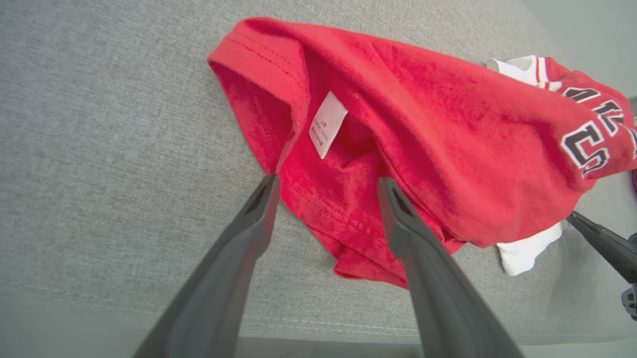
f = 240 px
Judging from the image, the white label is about 0.028 m long.
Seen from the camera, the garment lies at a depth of 0.117 m.
